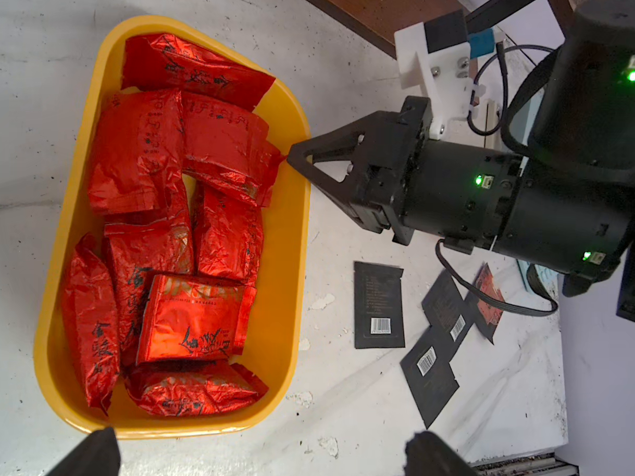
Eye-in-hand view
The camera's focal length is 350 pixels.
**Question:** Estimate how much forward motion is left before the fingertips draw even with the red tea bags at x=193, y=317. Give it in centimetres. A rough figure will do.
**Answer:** 14

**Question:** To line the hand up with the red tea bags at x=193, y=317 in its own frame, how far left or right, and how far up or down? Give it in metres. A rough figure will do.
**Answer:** left: 0.05 and down: 0.06

